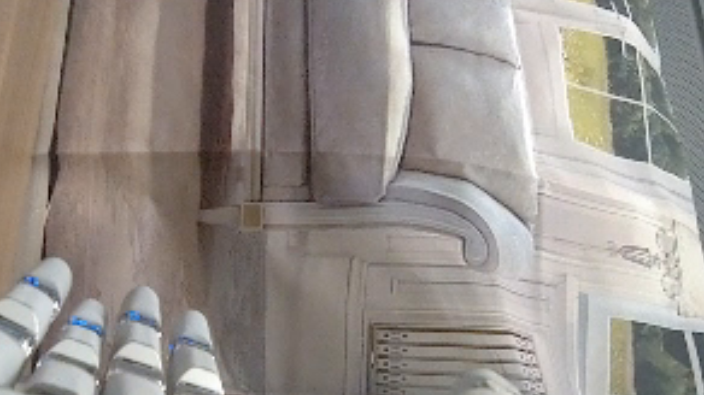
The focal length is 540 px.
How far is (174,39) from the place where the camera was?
62.9 centimetres

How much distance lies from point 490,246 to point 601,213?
0.18 m

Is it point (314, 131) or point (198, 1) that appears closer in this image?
point (314, 131)

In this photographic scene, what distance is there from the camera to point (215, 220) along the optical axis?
56.4cm

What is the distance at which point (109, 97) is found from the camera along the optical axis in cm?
58.9

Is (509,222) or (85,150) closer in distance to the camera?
(85,150)

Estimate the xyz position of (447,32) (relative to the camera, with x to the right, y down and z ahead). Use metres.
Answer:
(0.101, -0.172, 0.707)

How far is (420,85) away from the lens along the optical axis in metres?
0.66

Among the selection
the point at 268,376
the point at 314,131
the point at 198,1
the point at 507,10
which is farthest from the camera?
the point at 507,10

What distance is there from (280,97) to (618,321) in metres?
0.45

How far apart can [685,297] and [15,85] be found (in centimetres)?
78.4

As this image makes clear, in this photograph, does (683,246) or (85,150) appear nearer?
(85,150)

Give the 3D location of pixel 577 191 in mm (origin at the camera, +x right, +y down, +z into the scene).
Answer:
(248, 1, 695)

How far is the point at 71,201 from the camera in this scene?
0.54 meters

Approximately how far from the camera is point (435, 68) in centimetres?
67.6

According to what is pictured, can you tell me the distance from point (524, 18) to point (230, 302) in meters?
0.50

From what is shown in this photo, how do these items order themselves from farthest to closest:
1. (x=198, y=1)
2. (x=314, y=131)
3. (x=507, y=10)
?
(x=507, y=10) > (x=198, y=1) > (x=314, y=131)

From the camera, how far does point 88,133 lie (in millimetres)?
568

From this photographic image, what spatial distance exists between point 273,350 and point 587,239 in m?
0.38

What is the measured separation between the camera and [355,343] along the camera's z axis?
1.799 feet

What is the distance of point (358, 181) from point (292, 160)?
0.235ft

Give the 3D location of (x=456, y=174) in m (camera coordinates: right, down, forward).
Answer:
(0.104, -0.018, 0.620)

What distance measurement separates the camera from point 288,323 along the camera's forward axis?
1.800 ft
